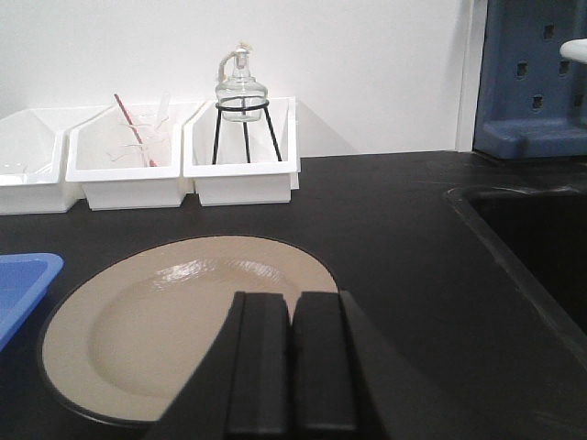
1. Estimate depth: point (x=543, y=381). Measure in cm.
32.5 cm
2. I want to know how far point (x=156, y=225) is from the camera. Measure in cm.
59.2 cm
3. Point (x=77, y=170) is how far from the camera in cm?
62.1 cm
